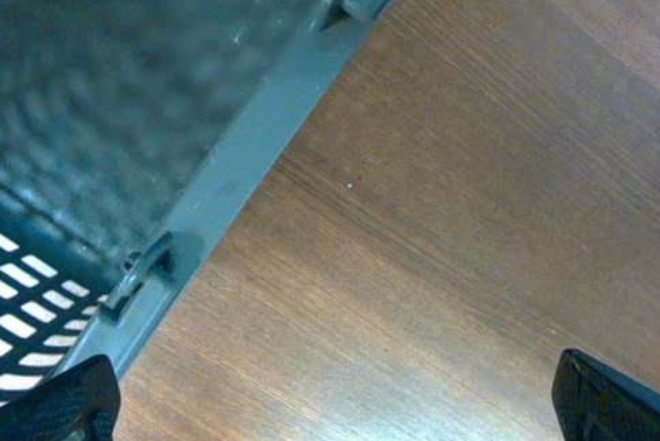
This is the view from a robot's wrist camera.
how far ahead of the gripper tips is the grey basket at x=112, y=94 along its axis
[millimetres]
293 mm
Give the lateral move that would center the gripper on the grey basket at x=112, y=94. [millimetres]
left 184 mm
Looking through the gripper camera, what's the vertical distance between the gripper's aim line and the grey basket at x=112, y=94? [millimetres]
up 7 mm
